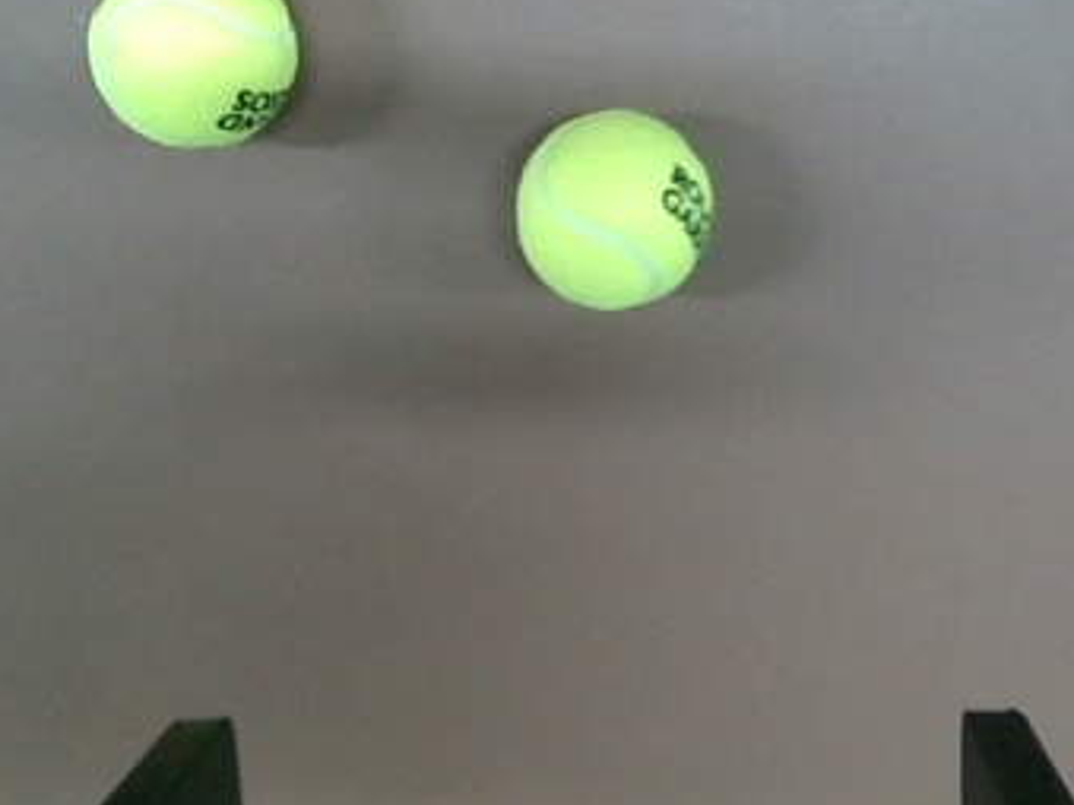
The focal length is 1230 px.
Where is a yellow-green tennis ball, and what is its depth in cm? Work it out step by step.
Position in the image: (191, 33)
Opposite edges: (87, 47), (296, 47)
Size in the image = 296 − 87 = 209 px
Physical size ≈ 6.6 cm
Distance from the camera = focal length × physical size ÷ size in the image = 1230 × 6.6 ÷ 209 = 38.8 cm
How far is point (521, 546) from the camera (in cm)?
49.4
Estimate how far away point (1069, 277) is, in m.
0.463
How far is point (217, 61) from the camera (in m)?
0.399
